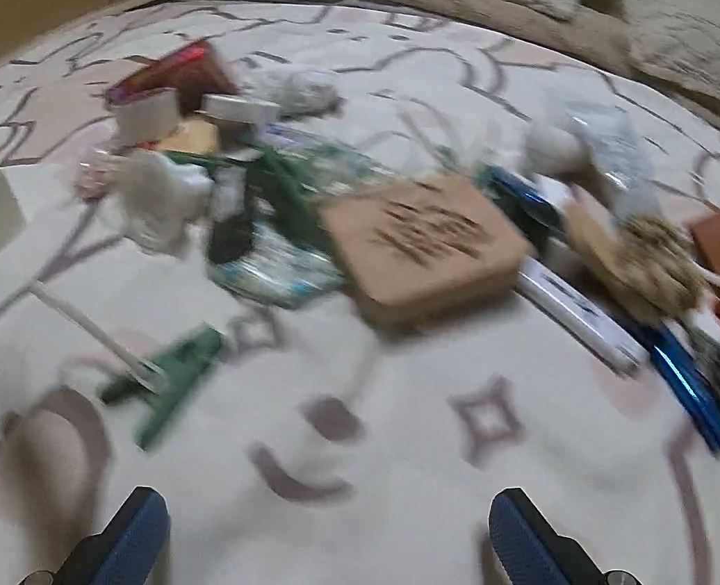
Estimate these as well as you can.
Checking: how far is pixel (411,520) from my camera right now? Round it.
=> Pixel (411,520) appears at a camera distance of 12cm.
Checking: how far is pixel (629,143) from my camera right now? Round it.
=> Pixel (629,143) appears at a camera distance of 25cm.
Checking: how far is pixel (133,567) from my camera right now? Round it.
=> Pixel (133,567) appears at a camera distance of 7cm.
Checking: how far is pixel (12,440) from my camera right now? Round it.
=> Pixel (12,440) appears at a camera distance of 12cm.
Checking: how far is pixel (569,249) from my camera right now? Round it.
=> Pixel (569,249) appears at a camera distance of 19cm.
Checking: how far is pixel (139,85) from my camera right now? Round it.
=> Pixel (139,85) appears at a camera distance of 25cm.
